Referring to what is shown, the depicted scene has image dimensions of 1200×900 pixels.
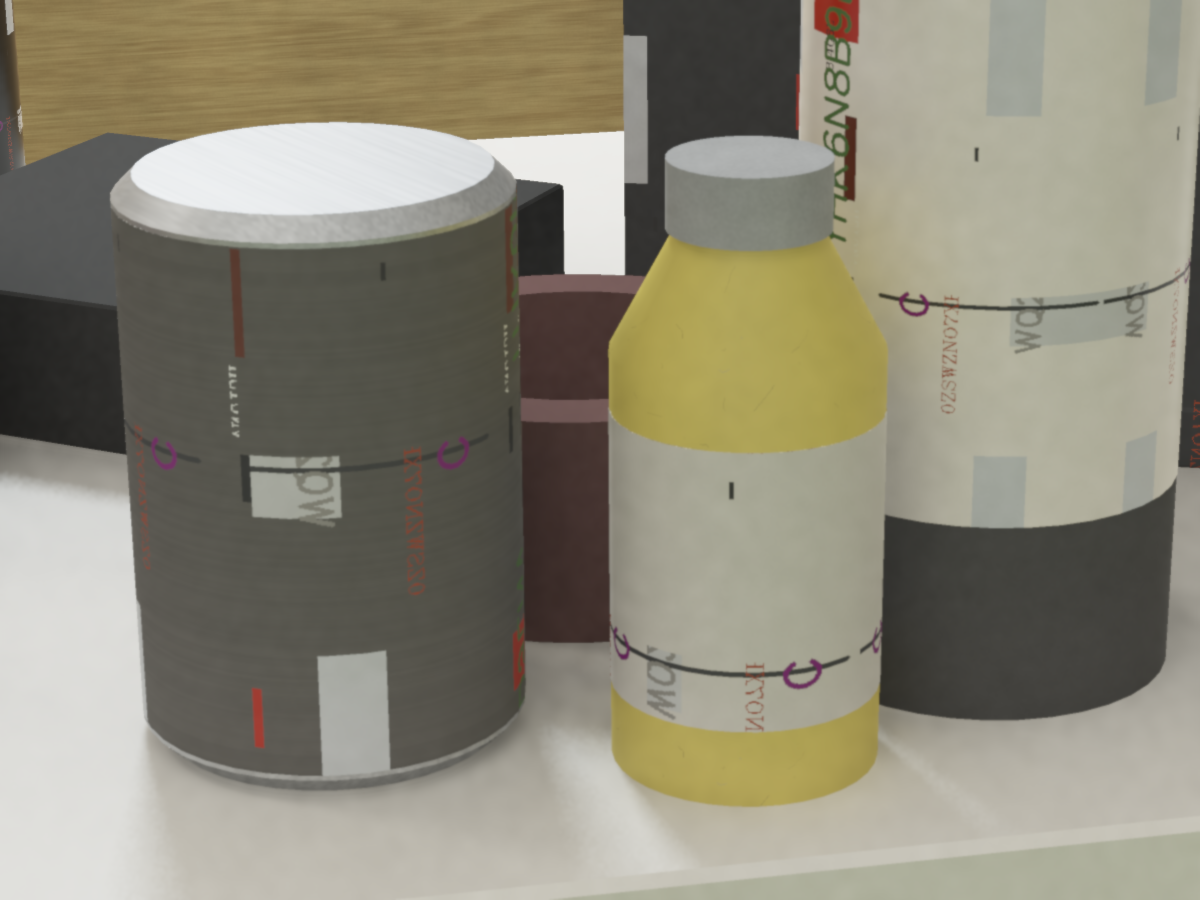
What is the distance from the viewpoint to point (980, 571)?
57.7cm

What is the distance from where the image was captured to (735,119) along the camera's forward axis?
0.708 m

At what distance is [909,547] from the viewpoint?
0.580 meters

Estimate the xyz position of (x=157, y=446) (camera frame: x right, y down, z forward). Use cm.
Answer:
(-8.0, -0.1, 54.7)

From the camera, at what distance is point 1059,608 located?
1.905 feet

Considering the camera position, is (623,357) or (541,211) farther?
(541,211)

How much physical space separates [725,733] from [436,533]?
6.3 centimetres

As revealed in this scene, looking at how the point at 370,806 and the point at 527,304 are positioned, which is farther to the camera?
the point at 527,304

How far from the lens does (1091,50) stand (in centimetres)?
54.4

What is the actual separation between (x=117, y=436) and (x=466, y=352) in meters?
0.211

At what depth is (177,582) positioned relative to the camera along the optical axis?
55.3 cm

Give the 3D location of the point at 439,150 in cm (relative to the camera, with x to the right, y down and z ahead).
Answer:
(-3.0, -5.6, 56.4)

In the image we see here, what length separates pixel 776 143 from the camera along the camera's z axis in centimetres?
54.6

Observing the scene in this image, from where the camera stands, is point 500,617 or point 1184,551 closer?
point 500,617

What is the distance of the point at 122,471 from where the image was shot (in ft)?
2.366

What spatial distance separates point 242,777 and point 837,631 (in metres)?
0.113
